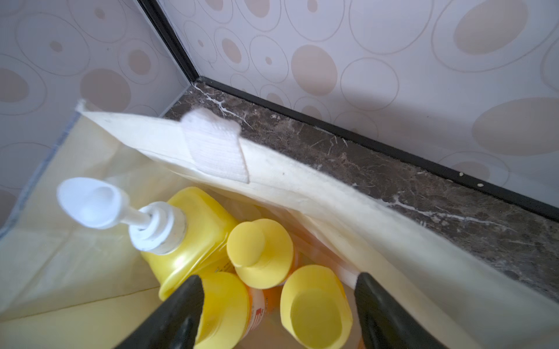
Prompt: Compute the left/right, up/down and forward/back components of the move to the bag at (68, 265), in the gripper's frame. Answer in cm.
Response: left by 15.2 cm / down by 3.0 cm / forward by 3.4 cm

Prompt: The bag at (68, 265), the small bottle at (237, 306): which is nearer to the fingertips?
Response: the small bottle

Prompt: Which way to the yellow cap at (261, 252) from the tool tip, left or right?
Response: left

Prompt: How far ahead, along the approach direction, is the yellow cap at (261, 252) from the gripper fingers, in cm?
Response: 3.1 cm

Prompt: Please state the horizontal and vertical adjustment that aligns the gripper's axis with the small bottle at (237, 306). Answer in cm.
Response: left by 3.2 cm / down by 6.4 cm

